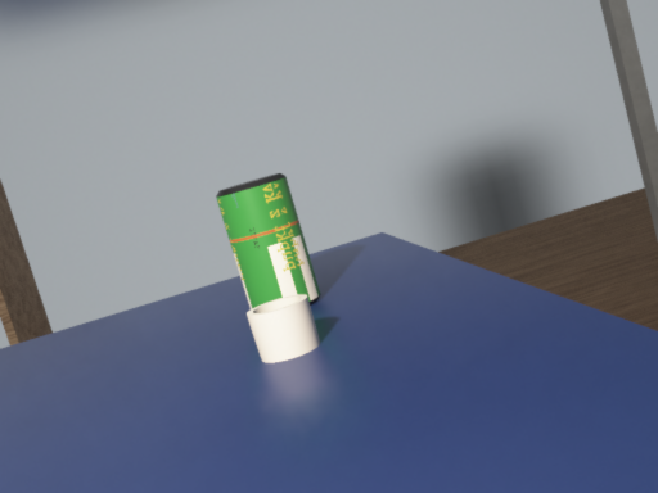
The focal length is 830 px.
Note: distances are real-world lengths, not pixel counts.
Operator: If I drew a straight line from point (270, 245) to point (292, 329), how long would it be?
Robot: about 16.4 centimetres
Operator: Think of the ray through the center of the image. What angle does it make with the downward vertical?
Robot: about 83°
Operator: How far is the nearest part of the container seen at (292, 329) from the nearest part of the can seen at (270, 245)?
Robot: about 11.4 centimetres
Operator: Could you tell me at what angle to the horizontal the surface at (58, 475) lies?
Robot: about 0°
